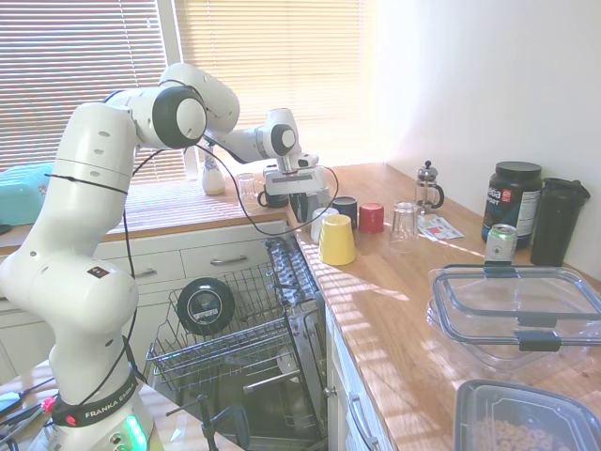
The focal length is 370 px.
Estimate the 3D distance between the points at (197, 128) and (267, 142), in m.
0.353
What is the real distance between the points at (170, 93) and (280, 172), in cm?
55.1
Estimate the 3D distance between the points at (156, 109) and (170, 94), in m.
0.034
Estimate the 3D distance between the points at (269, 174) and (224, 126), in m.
0.360
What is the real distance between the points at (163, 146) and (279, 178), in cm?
52.4
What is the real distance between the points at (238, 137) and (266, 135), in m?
0.088
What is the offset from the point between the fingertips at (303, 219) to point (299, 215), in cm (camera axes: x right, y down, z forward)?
-1.5, -1.2, -1.2
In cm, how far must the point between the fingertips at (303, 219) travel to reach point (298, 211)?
3.4
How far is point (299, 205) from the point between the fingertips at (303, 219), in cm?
5.4
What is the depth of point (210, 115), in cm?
74.7
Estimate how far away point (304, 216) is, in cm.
116.3
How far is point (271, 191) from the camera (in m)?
1.166
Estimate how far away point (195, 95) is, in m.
0.630
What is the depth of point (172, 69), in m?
0.686
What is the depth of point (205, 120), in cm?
64.9
